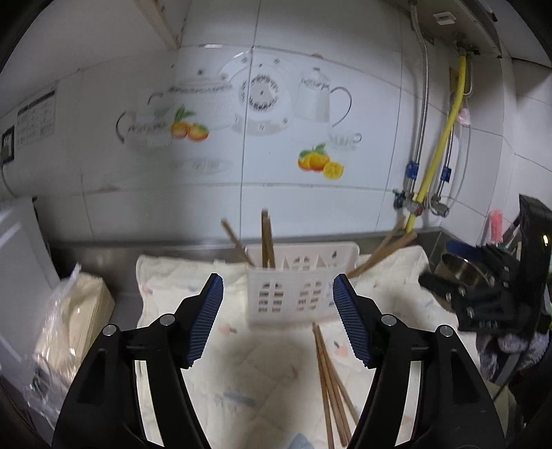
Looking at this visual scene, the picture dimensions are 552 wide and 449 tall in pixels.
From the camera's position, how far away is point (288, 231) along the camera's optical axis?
0.435m

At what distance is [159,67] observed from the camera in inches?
9.31

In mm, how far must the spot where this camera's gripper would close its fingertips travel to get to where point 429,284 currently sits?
143

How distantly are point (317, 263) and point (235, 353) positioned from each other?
21.1cm

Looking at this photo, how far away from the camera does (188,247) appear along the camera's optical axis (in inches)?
14.30

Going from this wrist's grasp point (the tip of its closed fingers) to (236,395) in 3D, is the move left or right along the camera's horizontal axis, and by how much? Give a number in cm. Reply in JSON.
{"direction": "left", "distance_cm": 5.9}

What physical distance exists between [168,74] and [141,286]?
1.275 feet

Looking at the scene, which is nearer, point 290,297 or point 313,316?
point 290,297

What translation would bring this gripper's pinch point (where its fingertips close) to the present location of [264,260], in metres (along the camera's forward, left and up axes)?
(0.143, 0.017, -0.014)

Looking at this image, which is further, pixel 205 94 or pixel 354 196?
pixel 354 196

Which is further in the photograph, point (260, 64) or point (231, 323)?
point (231, 323)

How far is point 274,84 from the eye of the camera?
0.991 ft

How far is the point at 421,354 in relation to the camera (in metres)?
0.058

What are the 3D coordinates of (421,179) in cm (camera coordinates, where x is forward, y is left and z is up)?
(46.5, -38.1, 11.7)

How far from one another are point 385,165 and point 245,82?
339 mm

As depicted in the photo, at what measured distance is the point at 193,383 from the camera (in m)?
0.227

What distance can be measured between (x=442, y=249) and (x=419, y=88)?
50.9 cm

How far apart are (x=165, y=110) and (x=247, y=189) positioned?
20.3cm

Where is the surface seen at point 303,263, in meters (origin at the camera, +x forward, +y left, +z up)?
(0.364, -0.044, -0.069)

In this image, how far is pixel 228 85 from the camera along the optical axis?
0.285m

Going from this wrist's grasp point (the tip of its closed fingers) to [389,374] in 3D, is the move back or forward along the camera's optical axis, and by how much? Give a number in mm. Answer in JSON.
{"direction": "back", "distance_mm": 82}

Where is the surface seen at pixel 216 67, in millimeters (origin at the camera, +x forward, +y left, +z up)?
(265, 100, 251)

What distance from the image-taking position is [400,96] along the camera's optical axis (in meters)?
0.356

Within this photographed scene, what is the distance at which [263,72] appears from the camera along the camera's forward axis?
28.8 cm

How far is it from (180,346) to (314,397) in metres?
0.279
